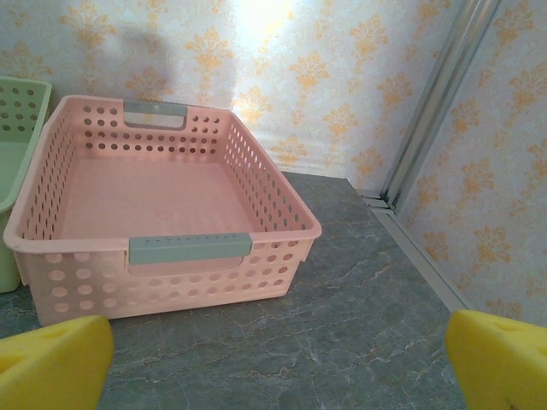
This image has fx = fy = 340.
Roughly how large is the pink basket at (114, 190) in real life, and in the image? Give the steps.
True size ≈ 20.9 cm
Edges: (11, 215), (291, 186)
Size in pixels = √((291 - 11)² + (215 - 186)²) = 281 px
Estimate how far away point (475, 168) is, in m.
0.457
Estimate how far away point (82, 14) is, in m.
0.387
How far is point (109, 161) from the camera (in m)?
0.435
